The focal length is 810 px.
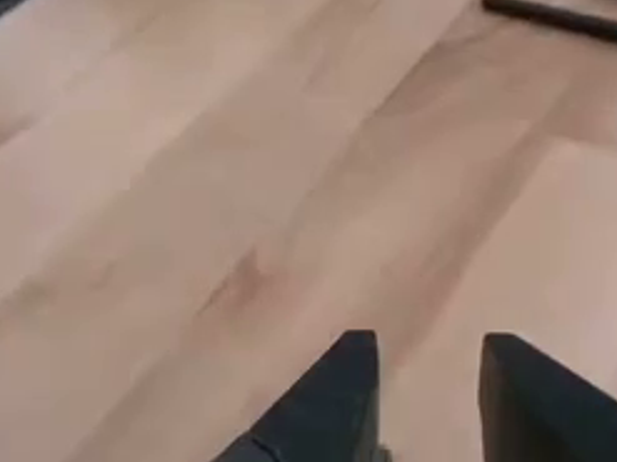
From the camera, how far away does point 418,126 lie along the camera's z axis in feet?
0.777

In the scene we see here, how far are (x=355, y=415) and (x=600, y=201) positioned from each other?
0.150m

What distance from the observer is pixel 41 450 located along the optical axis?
175 mm

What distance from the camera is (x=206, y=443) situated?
0.563 feet

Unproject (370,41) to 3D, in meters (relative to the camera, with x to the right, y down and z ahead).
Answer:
(0.021, -0.062, 0.270)

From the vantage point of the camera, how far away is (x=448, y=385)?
0.174 m

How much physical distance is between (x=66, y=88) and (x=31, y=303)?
0.090 metres

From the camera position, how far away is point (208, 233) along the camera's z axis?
0.708 ft

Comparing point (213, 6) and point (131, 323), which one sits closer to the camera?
point (131, 323)

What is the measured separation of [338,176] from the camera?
0.226 metres

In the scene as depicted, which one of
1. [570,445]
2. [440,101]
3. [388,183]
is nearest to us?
[570,445]

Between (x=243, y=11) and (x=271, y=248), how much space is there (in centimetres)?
11.5

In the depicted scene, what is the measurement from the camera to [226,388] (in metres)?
0.181

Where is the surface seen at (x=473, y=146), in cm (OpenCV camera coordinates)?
(4.7, -2.4, 22.8)

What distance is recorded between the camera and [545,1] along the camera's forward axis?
0.276 meters

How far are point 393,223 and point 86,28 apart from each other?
14.6 centimetres

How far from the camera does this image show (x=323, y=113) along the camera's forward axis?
0.246 metres

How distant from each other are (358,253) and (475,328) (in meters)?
0.037

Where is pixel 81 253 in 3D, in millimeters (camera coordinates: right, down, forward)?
(-59, 6, 216)

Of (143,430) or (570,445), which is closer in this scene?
(570,445)

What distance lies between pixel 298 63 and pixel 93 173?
74 millimetres

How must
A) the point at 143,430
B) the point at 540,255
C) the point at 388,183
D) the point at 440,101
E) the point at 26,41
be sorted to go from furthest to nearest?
1. the point at 26,41
2. the point at 440,101
3. the point at 388,183
4. the point at 540,255
5. the point at 143,430

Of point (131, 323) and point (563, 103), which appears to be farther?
point (563, 103)
